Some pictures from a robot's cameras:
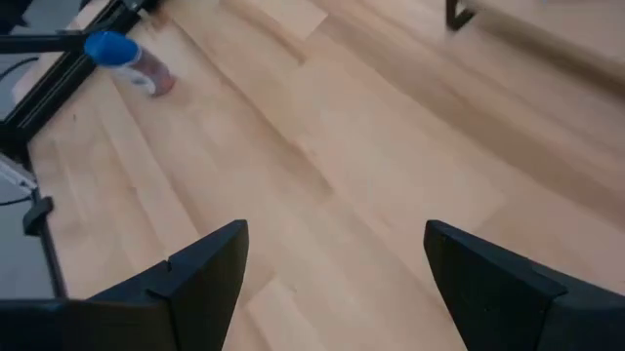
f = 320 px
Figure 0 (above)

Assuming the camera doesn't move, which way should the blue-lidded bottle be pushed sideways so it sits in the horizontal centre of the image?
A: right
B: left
A
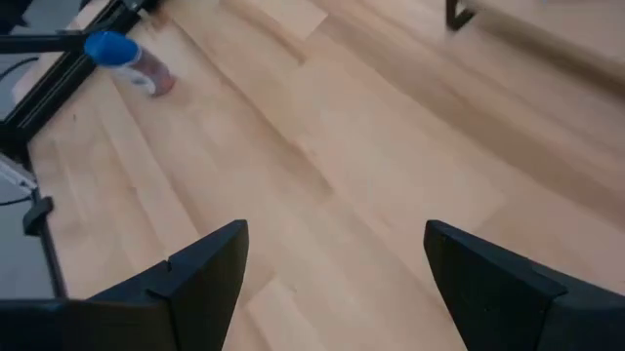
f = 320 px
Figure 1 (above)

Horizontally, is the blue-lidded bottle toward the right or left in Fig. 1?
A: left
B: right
A
